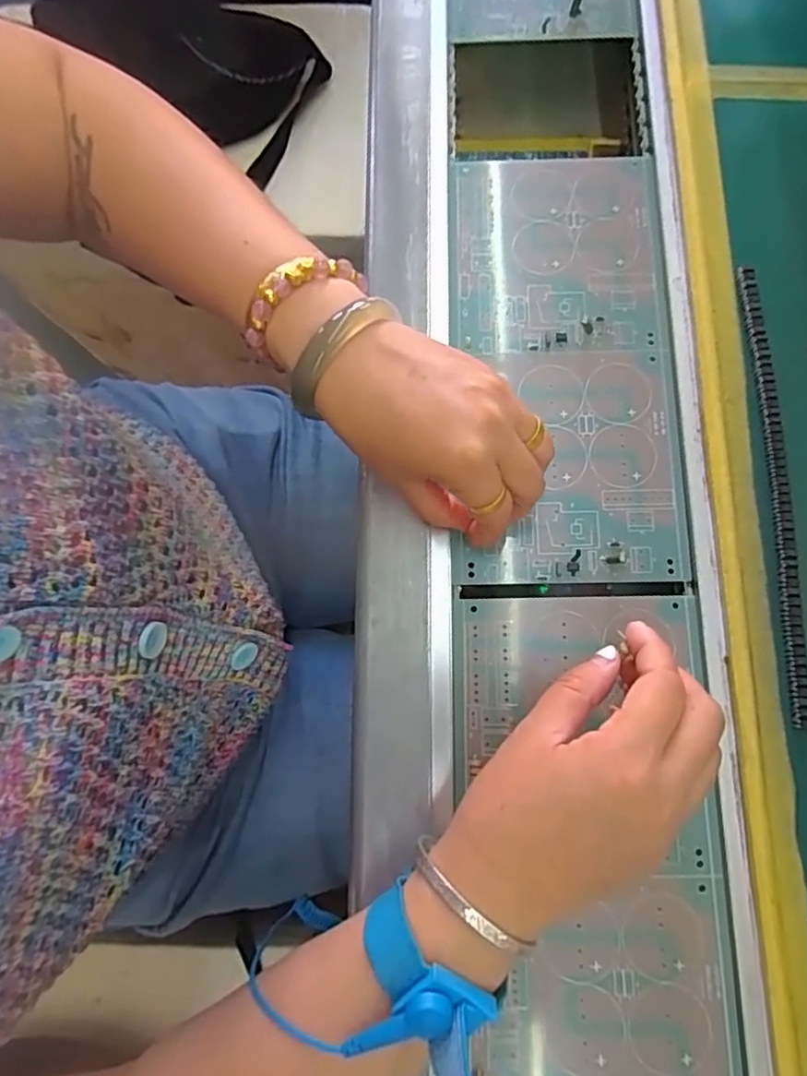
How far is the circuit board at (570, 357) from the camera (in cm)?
35.4
